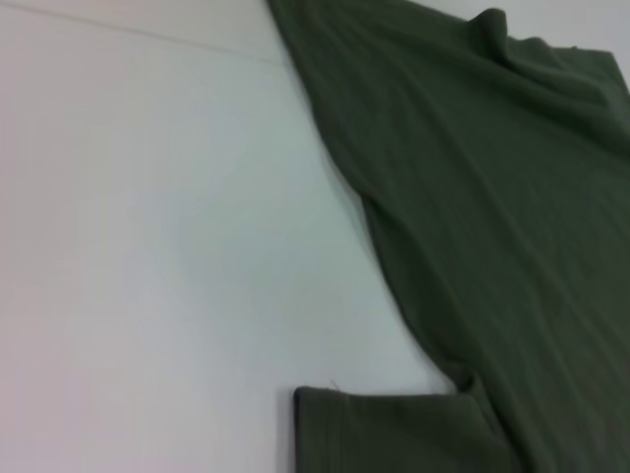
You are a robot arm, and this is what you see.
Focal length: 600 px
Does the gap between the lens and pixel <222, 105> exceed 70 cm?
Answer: no
